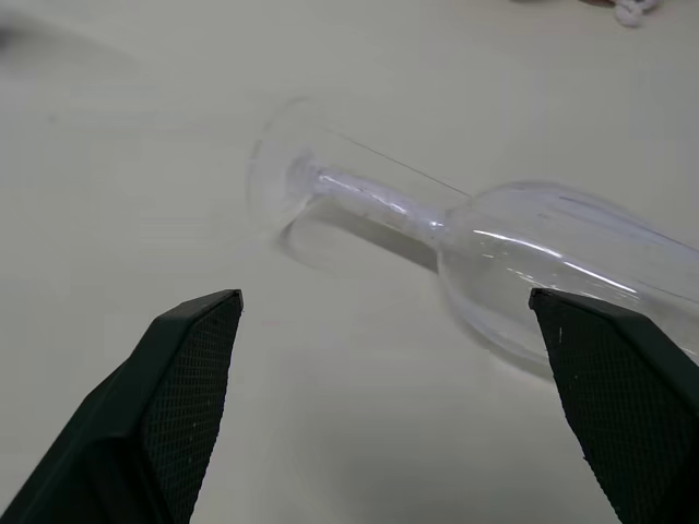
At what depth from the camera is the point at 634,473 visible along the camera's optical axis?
6.7 cm

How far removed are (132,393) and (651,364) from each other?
0.077 meters

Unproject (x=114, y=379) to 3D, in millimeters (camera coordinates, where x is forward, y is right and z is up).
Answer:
(63, -34, -18)

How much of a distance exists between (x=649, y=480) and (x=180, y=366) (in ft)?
0.243

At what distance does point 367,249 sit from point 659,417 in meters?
0.169

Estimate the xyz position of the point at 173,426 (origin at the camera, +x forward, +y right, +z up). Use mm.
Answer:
(64, -26, -25)

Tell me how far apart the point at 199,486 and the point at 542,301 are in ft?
0.266

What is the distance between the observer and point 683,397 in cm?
5.9

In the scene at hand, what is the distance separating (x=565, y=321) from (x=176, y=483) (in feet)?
0.258

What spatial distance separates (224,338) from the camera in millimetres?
90

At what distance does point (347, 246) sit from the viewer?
22.7 cm

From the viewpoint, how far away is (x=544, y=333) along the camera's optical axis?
0.098m

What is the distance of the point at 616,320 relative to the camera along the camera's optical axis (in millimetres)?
75

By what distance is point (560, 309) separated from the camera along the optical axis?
91 millimetres

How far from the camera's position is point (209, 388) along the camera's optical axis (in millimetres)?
80

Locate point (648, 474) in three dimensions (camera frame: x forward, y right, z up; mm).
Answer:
(64, 46, -32)

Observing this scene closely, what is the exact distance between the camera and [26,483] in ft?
0.173
